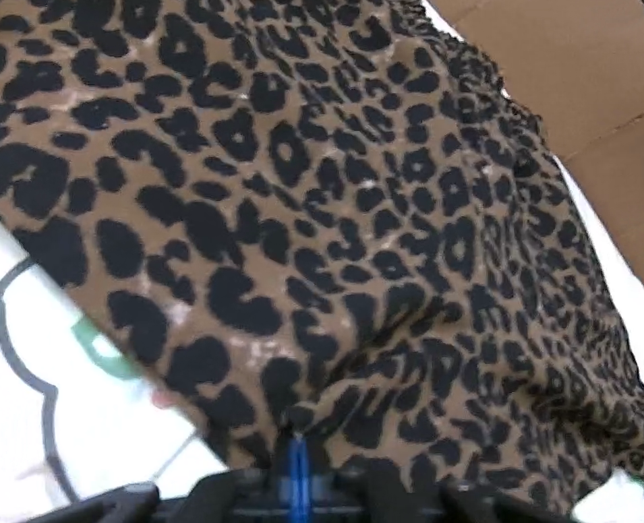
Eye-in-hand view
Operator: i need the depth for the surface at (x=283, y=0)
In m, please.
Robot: 0.280 metres
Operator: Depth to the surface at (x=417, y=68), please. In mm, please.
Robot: 302 millimetres
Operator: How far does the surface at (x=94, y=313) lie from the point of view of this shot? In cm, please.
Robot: 13.9 centimetres
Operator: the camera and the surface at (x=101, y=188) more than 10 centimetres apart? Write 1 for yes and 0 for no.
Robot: 1
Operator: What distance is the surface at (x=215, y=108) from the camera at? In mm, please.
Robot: 211 millimetres
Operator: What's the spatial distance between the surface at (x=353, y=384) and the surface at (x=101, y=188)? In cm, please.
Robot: 11.6 centimetres
